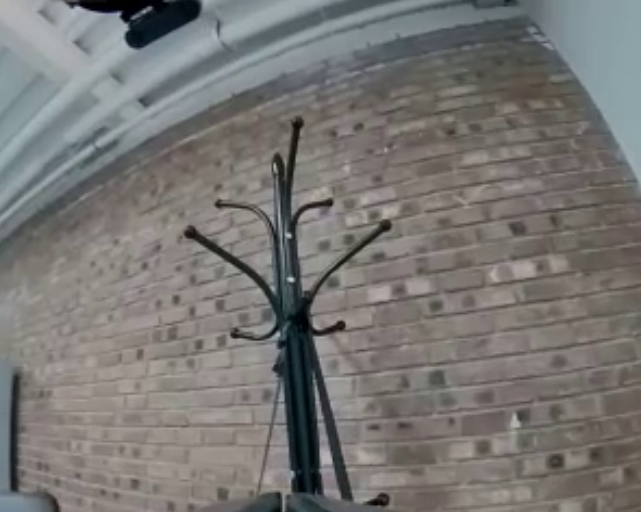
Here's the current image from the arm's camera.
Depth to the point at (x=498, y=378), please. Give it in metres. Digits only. 0.698
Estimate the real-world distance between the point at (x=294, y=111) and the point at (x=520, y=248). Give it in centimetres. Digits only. 92.3
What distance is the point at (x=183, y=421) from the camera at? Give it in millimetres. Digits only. 878
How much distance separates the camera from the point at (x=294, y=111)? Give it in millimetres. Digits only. 1261
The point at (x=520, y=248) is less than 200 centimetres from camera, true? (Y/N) Y
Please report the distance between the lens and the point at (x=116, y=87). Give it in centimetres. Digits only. 127.3
